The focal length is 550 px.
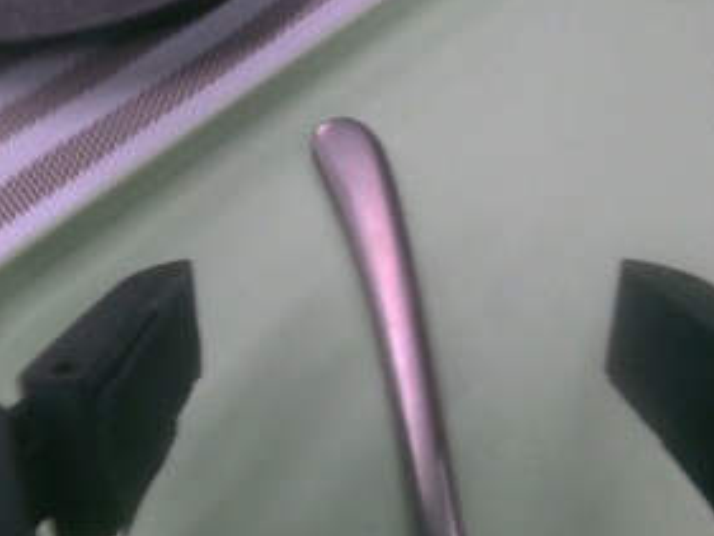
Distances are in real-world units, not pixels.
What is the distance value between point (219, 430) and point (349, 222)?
0.06 metres

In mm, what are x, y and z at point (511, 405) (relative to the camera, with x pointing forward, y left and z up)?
(133, -37, -33)

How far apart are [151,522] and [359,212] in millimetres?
88

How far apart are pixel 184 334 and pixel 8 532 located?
43 millimetres

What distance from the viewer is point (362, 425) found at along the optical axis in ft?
0.43

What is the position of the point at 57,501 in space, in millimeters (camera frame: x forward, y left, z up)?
(67, 36, -28)

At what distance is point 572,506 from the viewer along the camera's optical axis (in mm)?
126

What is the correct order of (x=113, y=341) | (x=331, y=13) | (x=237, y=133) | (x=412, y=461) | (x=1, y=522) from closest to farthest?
(x=1, y=522) → (x=113, y=341) → (x=412, y=461) → (x=237, y=133) → (x=331, y=13)

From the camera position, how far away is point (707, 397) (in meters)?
0.07

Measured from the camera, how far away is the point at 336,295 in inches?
5.47

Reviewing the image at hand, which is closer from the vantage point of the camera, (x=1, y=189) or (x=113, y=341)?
(x=113, y=341)

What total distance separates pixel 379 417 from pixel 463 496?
2.6cm

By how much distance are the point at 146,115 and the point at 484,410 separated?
0.12 meters

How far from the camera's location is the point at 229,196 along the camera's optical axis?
14.6 cm

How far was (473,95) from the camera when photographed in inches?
6.27

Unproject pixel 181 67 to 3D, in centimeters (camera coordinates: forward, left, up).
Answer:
(16.2, 5.2, 6.0)

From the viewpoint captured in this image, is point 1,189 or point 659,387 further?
point 1,189

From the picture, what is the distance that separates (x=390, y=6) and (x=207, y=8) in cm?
5.7

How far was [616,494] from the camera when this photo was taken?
0.13 m

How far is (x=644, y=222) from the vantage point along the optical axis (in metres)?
0.15

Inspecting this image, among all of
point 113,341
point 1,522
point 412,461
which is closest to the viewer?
point 1,522

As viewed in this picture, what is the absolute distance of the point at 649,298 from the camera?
0.09 m

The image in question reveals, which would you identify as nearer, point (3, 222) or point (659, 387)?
point (659, 387)
